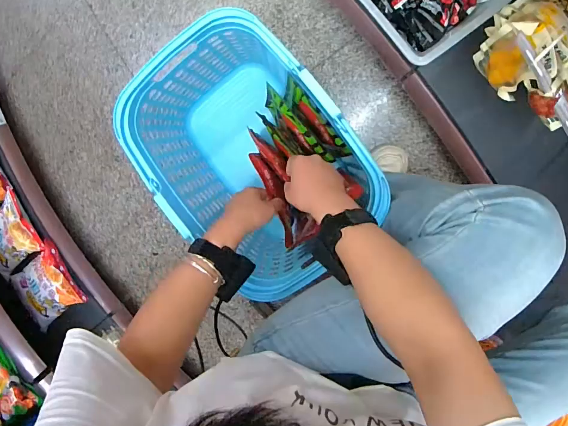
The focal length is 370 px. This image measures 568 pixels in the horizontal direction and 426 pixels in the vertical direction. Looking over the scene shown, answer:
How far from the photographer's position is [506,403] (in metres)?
0.242

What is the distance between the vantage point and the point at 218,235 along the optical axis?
18.62 inches

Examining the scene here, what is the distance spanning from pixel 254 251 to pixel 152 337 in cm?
36.0

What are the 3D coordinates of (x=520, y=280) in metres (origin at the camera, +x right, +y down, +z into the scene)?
(0.234, 0.076, 0.312)

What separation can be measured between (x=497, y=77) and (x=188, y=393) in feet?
1.994

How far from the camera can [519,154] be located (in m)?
0.662

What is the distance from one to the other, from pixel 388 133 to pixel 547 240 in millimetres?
534

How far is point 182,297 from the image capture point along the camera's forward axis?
0.391 meters

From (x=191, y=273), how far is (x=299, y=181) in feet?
0.584

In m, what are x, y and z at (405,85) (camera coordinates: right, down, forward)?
(0.241, -0.251, 0.675)

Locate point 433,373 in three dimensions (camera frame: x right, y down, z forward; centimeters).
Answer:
(12.6, 14.5, 28.3)

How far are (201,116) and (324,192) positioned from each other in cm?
46.2

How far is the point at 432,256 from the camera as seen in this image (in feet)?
1.213

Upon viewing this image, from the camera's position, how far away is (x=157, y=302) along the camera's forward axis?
1.240 ft

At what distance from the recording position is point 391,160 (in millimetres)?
744

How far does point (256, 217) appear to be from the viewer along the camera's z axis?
0.515 metres

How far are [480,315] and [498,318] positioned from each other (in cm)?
2.8

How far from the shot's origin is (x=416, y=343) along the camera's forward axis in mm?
308
